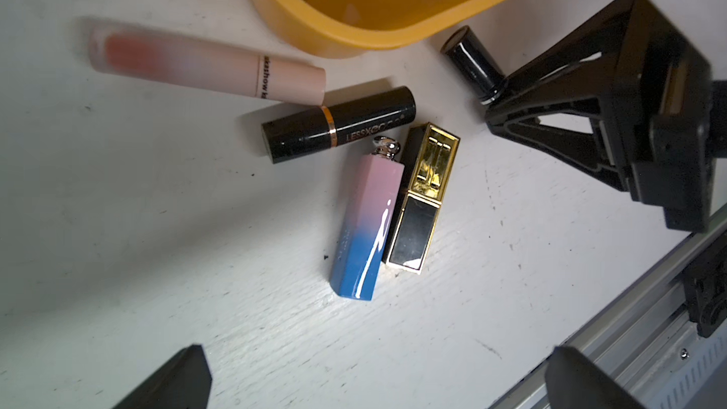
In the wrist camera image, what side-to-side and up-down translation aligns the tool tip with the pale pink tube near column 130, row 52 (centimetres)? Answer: left 10.3 / up 6.7
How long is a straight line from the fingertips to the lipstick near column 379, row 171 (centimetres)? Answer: 9.4
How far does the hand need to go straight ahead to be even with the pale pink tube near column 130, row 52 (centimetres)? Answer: 7.8
